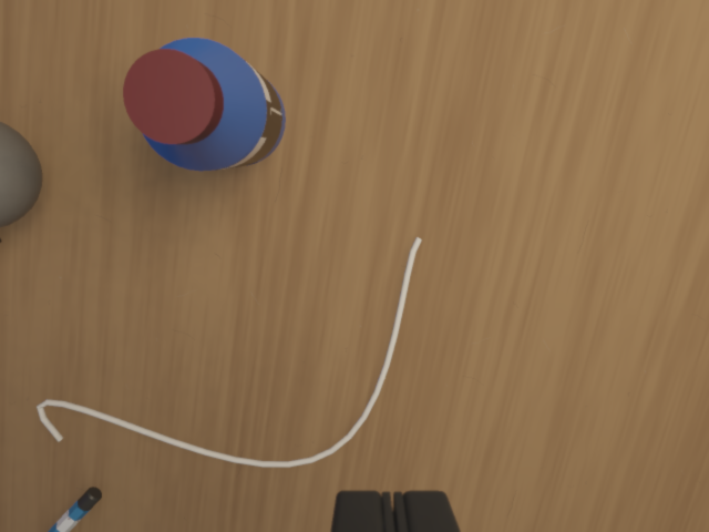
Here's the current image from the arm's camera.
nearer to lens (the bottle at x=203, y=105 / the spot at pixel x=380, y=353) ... the bottle at x=203, y=105
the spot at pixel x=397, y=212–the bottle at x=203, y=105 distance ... 142 mm
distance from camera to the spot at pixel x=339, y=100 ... 279 mm
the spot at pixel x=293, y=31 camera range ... 271 mm
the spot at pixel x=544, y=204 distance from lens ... 292 mm
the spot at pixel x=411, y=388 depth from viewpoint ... 315 mm
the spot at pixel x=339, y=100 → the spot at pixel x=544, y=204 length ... 127 mm
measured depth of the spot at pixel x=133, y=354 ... 308 mm
